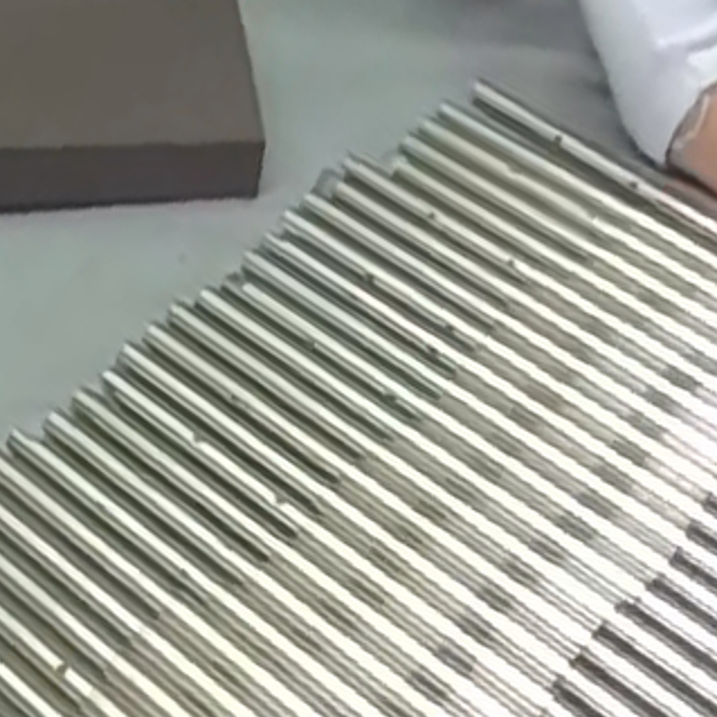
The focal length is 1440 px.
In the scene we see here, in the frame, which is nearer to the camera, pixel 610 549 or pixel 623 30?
pixel 610 549

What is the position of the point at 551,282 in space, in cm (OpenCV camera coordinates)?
(5.4, -2.1, 41.7)

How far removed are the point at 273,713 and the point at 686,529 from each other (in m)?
0.116

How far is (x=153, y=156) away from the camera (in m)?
0.411

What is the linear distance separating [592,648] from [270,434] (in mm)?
98

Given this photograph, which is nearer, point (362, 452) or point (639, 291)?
point (362, 452)

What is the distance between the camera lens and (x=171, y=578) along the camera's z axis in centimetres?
34.6

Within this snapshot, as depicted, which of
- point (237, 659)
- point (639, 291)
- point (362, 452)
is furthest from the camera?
point (639, 291)

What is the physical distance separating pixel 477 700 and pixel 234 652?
57 mm

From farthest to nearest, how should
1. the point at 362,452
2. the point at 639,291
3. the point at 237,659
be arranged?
the point at 639,291, the point at 362,452, the point at 237,659

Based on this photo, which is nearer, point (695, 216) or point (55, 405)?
point (55, 405)

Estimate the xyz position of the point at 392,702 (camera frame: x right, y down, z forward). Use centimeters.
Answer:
(0.8, 7.9, 32.7)

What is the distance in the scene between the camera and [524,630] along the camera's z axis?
343mm

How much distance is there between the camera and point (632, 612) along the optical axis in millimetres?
349

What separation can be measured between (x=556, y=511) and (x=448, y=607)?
41 mm

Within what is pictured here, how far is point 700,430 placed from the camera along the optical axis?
15.21 inches

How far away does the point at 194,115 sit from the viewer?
0.417m

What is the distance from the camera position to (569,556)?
35.8 cm

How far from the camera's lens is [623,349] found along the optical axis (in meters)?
0.403

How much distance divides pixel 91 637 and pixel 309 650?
2.03 inches

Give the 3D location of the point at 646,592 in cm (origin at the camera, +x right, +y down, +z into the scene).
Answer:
(6.9, 5.7, 35.3)

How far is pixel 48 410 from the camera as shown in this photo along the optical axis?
0.376m

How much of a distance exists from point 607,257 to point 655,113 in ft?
0.156
